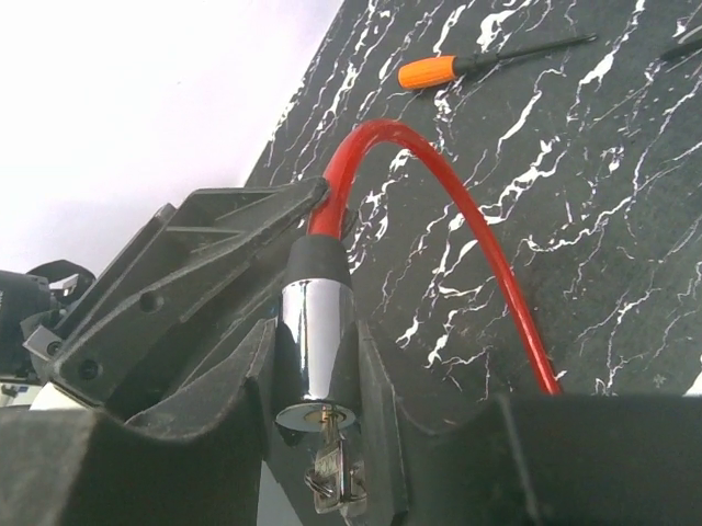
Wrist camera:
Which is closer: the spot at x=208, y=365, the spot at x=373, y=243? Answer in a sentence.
Comparing how far the spot at x=208, y=365 and the spot at x=373, y=243 are from the camera, the nearer is the spot at x=208, y=365.
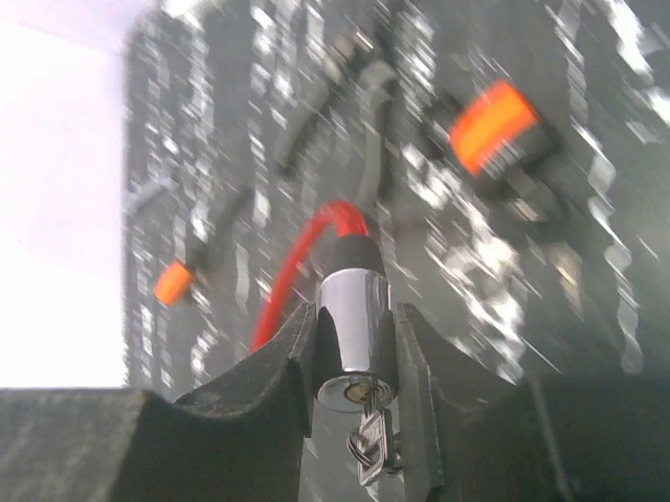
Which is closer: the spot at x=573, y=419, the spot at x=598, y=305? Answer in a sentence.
Comparing how far the spot at x=573, y=419 and the spot at x=598, y=305 are from the camera, the nearer is the spot at x=573, y=419.
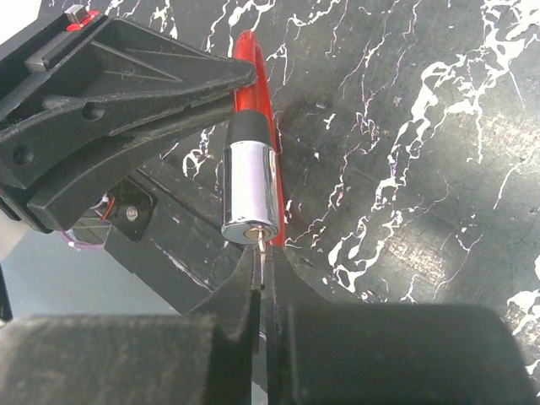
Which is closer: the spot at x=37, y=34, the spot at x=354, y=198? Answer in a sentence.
Comparing how far the spot at x=37, y=34 and the spot at x=354, y=198 are from the camera, the nearer is the spot at x=37, y=34.
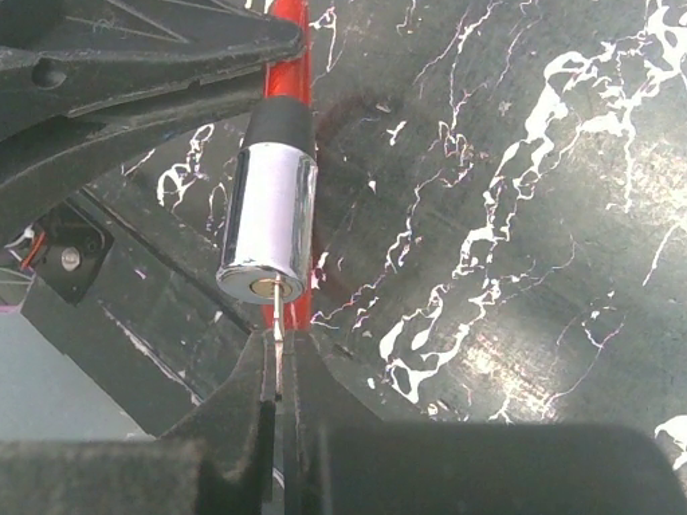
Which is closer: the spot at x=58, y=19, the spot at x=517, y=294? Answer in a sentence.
Comparing how far the spot at x=58, y=19 and the spot at x=517, y=294 are from the camera, the nearer is the spot at x=58, y=19.
